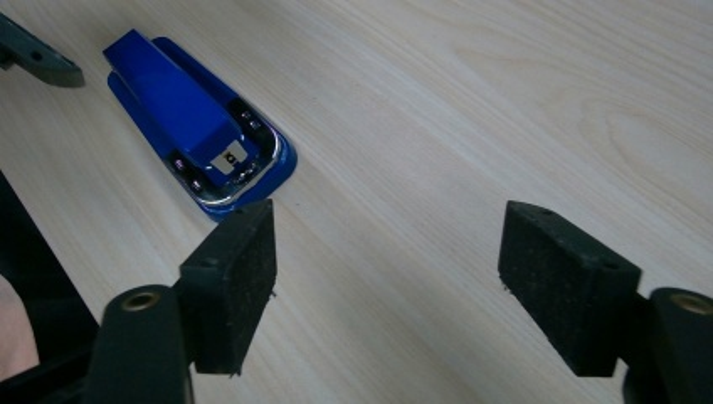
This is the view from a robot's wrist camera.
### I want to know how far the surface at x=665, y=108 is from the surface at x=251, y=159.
about 21.5 cm

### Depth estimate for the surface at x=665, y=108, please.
about 18.8 cm

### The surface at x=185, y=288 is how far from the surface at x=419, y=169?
about 14.5 cm

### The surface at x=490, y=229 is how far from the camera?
about 17.7 cm

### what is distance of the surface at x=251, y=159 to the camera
about 18.6 cm

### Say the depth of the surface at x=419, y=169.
about 19.3 cm

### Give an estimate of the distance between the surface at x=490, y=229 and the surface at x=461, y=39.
about 11.9 cm

